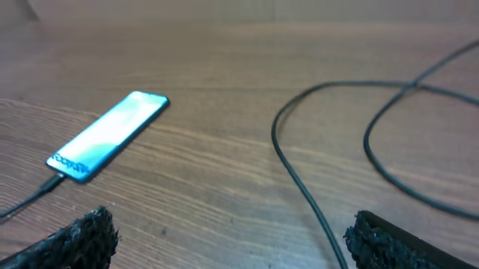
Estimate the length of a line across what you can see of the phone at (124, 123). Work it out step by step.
True size ≈ 15.7 cm
Endpoints: (63, 174), (159, 95)
Size in pixels = √((159 - 63)² + (174 - 95)²) = 124 px
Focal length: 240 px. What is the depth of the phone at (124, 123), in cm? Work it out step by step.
Distance = focal length × true size / size in pixels = 240 × 15.7 / 124 = 30.4 cm
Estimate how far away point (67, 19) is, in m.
0.766
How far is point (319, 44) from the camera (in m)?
0.434
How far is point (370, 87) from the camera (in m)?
0.323
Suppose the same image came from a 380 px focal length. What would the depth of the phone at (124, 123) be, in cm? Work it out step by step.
Distance = focal length × true size / size in pixels = 380 × 15.7 / 124 = 48.1 cm
